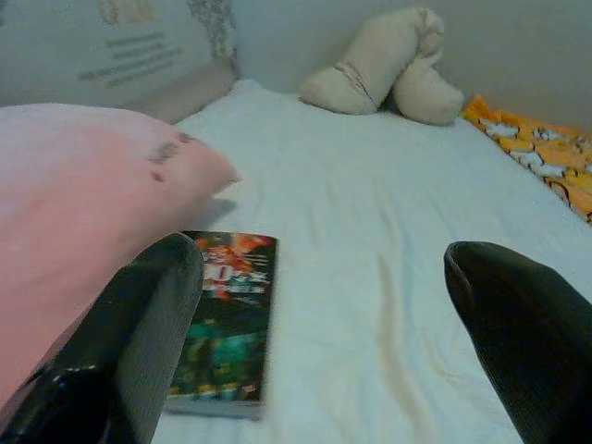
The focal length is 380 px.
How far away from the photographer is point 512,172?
831mm

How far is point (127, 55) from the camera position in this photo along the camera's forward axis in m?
0.667

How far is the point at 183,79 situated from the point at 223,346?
0.783 m

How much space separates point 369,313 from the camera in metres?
0.375

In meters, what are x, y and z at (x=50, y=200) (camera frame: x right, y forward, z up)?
(-0.177, 0.270, 0.015)

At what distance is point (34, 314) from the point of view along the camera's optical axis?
214 millimetres

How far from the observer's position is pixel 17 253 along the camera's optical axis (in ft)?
0.758

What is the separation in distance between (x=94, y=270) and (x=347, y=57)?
108.5 centimetres

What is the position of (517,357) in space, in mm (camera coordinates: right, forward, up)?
(44, 74, -27)

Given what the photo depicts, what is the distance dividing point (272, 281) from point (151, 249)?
0.283m

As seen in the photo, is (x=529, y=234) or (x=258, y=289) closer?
(x=258, y=289)

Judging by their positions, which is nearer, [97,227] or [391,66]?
[97,227]

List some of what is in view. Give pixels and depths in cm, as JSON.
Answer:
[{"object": "book", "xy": [228, 319], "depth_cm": 32.2}]

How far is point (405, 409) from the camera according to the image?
11.42 inches

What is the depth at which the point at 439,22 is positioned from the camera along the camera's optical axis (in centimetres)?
106.4

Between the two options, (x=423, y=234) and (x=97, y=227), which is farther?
(x=423, y=234)

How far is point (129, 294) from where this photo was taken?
68 millimetres

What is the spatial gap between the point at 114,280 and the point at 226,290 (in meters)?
0.284
